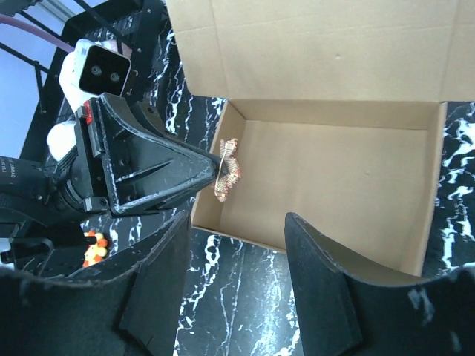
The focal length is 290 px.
L/R of the box at <335, 85> w.r.t. gripper ... right
fingers to the box at <335, 85> forward along the gripper's pointing direction ... 0.209 m
